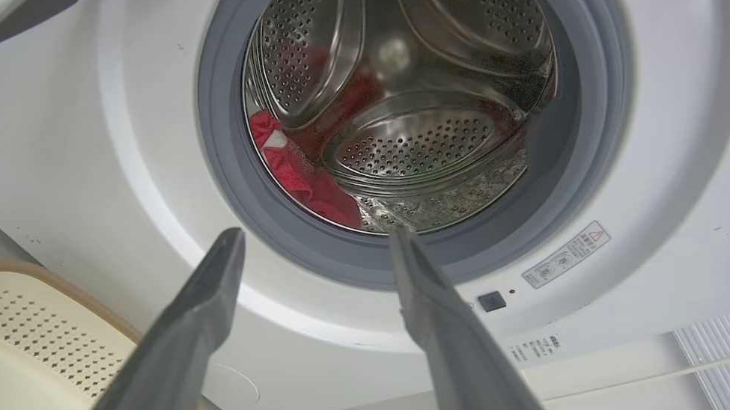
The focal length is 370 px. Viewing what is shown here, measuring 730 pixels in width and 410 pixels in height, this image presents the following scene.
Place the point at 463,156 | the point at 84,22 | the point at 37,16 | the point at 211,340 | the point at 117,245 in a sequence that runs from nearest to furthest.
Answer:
1. the point at 211,340
2. the point at 37,16
3. the point at 84,22
4. the point at 117,245
5. the point at 463,156

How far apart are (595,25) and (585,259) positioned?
20.6 cm

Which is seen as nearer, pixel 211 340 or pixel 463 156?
pixel 211 340

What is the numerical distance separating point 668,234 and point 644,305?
0.261 feet

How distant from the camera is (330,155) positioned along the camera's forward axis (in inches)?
30.06

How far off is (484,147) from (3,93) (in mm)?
711

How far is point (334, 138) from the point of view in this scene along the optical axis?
74.2cm

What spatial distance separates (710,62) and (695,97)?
25mm

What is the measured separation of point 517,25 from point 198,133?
20.43 inches

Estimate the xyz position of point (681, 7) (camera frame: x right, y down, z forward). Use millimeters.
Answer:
(204, -127, 253)

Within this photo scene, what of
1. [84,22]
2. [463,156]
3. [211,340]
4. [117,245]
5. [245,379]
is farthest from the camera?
[463,156]

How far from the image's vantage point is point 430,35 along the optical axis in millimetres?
623

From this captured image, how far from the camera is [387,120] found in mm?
716

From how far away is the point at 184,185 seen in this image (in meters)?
0.364

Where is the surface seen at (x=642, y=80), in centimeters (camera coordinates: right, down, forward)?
(19.6, -8.8, 28.0)

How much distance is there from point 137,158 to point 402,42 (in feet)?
1.519

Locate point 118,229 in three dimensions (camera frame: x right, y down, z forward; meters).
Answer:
(-0.268, 0.027, 0.376)

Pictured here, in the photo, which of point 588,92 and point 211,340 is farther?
point 588,92

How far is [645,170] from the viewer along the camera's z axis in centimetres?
31.3

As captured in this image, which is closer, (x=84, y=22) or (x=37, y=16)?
(x=37, y=16)

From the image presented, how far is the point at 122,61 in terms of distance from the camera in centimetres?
30.0

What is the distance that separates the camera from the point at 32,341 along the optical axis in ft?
1.225

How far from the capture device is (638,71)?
278 mm
